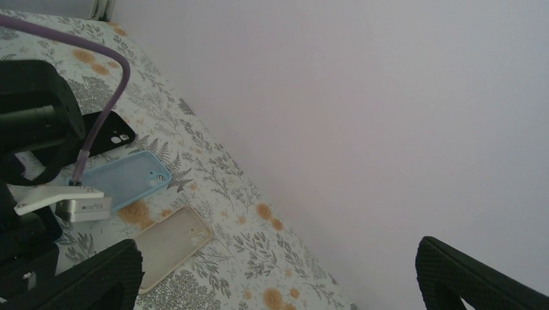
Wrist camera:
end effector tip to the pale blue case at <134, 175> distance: 44 cm
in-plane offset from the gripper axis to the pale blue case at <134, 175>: left by 25 cm, down by 16 cm
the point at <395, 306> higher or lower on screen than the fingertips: lower
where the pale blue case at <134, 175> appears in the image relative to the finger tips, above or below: above
